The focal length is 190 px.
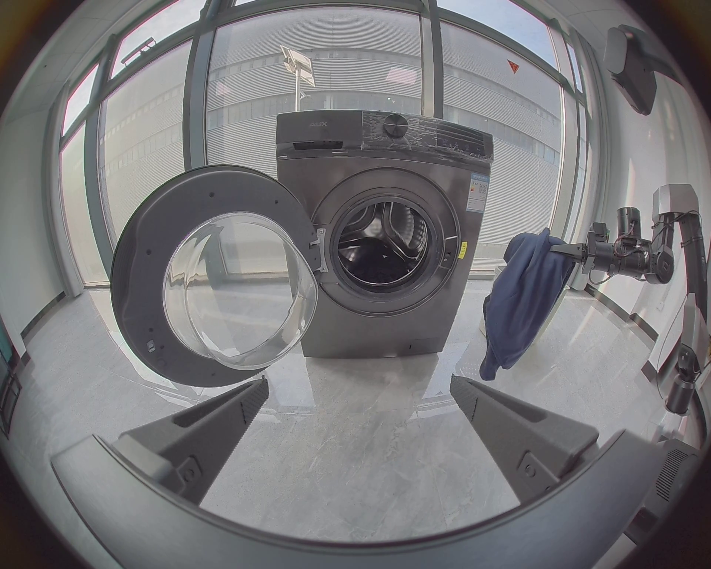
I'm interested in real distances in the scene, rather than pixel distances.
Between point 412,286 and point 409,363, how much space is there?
0.357 m

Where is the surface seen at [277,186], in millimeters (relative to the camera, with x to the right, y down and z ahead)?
(-153, -191, 338)

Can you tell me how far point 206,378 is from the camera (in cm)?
30.3

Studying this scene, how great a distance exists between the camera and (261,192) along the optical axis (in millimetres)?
314

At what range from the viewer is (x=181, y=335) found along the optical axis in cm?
25.0

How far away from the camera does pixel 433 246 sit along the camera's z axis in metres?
0.542

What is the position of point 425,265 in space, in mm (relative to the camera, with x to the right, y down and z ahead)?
(224, -58, 591)

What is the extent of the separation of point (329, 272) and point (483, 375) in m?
0.517

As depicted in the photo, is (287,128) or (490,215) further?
(490,215)

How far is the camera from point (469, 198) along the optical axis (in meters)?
0.468

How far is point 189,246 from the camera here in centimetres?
23.7

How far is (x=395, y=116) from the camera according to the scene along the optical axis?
359mm

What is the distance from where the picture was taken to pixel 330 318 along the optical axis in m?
0.648

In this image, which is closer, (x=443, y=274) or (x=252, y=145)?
(x=443, y=274)

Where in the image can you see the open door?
[214,282]

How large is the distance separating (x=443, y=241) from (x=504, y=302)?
26.0cm

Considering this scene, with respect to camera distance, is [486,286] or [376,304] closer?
[376,304]

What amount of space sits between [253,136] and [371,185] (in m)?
1.083
